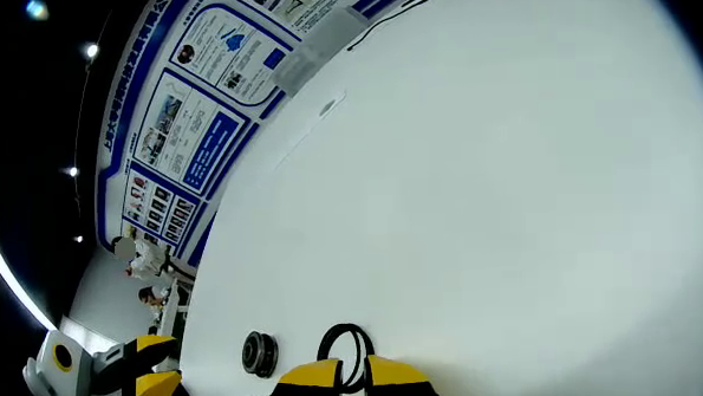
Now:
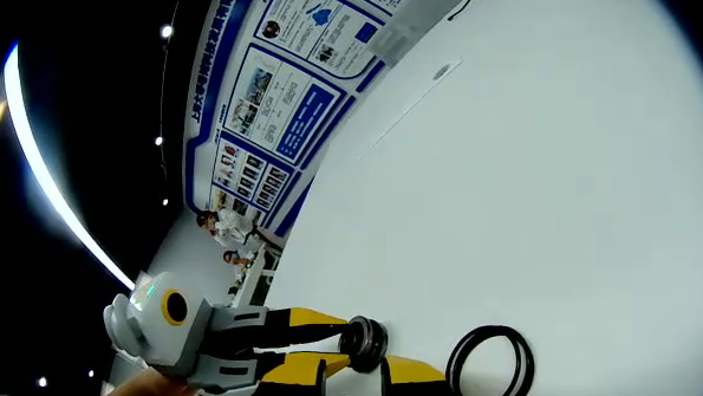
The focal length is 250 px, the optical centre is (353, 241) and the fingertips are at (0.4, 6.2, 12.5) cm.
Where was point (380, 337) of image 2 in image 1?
[271, 347]
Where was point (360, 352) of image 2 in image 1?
[257, 361]
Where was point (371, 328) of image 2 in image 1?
[262, 340]
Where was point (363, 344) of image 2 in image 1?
[257, 354]
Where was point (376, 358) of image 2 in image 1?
[270, 365]
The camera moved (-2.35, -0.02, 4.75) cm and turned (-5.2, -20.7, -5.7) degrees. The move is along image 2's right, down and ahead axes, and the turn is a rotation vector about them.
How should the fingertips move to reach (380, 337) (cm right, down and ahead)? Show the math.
Same point in image 1: (271, 347)
Lens distortion: too large to triangulate
Depth by eye ≈ 17.0 cm
Right of the camera ≈ 1.9 cm
Down from the camera ≈ 7.0 cm
Offset = (right, down, depth) − fingertips = (1.9, 7.0, 17.0) − (0.4, 6.2, 12.5) = (1.5, 0.8, 4.5) cm
Would the fingertips close on that exact spot? no
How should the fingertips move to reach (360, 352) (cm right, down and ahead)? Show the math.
Same point in image 1: (257, 361)
Lens distortion: too large to triangulate
Depth by eye ≈ 16.6 cm
Right of the camera ≈ 0.5 cm
Down from the camera ≈ 8.0 cm
Offset = (right, down, depth) − fingertips = (0.5, 8.0, 16.6) − (0.4, 6.2, 12.5) = (0.1, 1.8, 4.1) cm
Would the fingertips close on that exact spot? no
